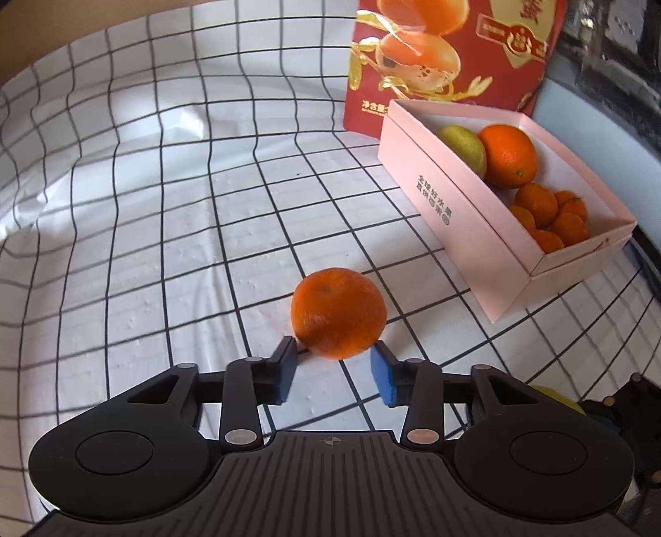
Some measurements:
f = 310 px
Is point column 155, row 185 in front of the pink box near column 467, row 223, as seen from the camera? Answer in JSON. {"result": false}
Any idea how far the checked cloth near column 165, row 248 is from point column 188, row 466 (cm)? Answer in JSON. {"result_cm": 19.5}
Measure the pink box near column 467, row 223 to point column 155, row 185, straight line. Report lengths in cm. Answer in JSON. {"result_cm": 26.2}
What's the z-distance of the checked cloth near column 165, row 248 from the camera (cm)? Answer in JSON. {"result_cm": 20.8}
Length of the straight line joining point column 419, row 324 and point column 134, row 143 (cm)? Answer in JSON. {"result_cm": 28.3}
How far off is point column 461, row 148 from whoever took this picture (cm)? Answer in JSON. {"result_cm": 22.8}
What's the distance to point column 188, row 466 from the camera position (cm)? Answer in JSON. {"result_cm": 4.8}
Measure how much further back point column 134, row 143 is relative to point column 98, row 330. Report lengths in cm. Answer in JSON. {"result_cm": 6.2}
